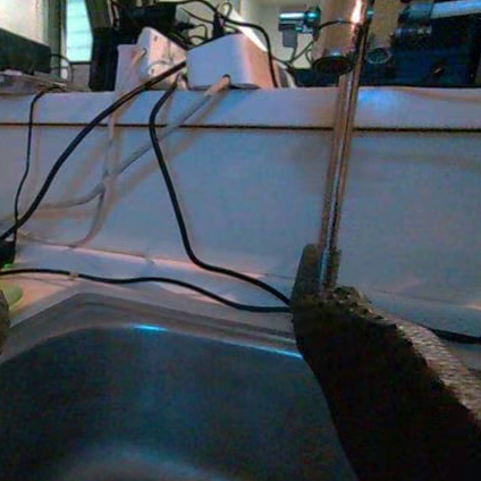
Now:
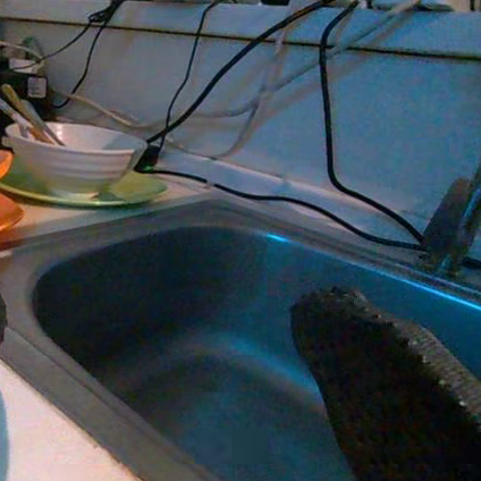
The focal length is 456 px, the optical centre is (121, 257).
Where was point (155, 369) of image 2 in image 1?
out of view
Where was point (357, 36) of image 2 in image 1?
[184, 116]
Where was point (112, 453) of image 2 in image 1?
out of view
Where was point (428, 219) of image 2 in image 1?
[290, 279]
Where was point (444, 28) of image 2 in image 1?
[256, 103]
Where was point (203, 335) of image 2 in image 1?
[95, 451]
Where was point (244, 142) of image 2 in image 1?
[99, 226]
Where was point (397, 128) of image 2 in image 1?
[240, 197]
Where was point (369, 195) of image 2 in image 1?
[230, 264]
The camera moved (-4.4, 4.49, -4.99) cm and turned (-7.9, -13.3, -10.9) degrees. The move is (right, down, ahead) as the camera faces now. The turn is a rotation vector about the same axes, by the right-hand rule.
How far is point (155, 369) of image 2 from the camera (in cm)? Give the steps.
Match in image 1: out of view, so can't triangulate
Estimated depth ≈ 51.0 cm
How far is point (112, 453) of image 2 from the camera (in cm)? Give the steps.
Match in image 1: out of view, so can't triangulate
Estimated depth ≈ 19.7 cm
